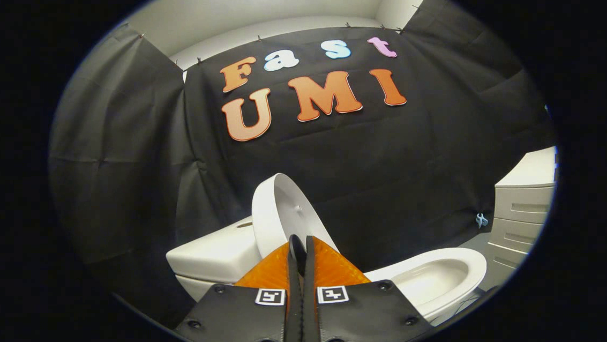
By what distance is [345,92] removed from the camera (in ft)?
2.97

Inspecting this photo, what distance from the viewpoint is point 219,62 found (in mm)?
1044

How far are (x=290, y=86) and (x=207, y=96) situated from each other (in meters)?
0.63

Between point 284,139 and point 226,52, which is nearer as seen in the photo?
point 284,139

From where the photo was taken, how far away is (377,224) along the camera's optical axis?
838mm

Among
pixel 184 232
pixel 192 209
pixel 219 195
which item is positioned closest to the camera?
pixel 184 232

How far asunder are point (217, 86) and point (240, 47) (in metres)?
0.48

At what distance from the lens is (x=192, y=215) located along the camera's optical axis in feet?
2.85

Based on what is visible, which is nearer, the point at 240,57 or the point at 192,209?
the point at 192,209

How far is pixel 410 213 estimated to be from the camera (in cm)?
82.3

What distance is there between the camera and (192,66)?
106.7 centimetres

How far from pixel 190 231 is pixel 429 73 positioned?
203.8 cm

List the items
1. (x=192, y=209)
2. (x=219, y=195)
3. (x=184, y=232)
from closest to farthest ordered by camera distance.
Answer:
(x=184, y=232), (x=192, y=209), (x=219, y=195)

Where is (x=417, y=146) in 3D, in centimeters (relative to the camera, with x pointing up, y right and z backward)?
(15.9, 65.2, -84.9)

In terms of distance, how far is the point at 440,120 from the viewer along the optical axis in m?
0.84

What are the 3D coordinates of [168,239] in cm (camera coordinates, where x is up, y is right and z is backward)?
(-43.9, -74.4, -68.2)

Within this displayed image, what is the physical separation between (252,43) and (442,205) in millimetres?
1923

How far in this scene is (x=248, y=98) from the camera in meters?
0.98

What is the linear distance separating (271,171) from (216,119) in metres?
0.57

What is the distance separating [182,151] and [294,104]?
2.646 ft

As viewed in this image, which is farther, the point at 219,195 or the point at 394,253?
the point at 219,195

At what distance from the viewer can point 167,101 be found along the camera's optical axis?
2.864 ft

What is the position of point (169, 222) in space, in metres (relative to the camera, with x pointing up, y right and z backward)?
(-0.336, -0.751, -0.734)
